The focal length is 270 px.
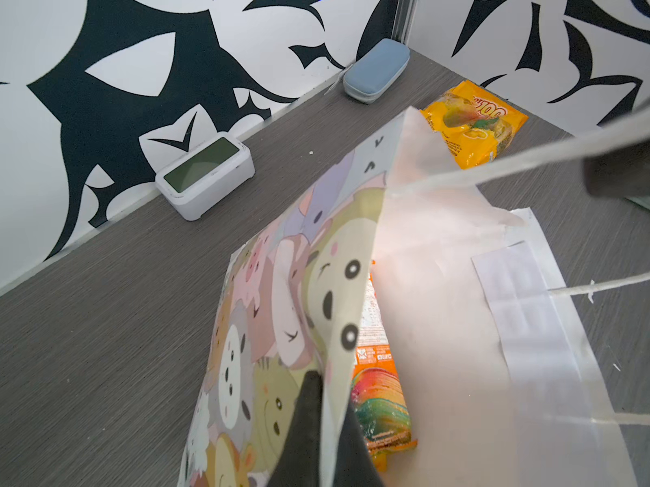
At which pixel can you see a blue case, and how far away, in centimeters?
(375,69), 53.8 centimeters

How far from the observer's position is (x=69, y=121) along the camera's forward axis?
1.071 ft

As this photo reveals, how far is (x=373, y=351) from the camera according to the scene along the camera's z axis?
241 millimetres

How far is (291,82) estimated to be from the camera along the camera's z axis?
537 mm

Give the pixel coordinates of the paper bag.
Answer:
[259, 337]

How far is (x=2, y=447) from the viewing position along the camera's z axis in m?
0.287

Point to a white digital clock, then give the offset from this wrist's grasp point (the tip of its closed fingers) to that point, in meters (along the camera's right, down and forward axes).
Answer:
(204, 177), offset (-0.173, -0.138, 0.295)

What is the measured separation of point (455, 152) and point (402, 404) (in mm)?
345

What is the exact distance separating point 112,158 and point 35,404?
29.5 centimetres

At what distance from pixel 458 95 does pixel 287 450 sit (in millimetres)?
552

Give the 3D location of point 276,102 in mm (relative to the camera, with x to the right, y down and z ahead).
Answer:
(-98, -269, 540)

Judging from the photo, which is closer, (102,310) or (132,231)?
(102,310)

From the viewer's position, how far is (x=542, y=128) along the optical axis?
0.526 meters

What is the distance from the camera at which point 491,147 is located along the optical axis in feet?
1.374

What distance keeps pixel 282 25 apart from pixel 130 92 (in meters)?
0.269

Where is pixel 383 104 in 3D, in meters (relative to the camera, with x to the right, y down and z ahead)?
(0.119, -0.265, 0.547)

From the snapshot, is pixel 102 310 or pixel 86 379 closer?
pixel 86 379

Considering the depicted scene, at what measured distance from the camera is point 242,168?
421mm

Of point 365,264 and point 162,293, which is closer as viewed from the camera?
point 365,264

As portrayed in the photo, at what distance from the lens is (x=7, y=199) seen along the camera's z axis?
32.9 cm
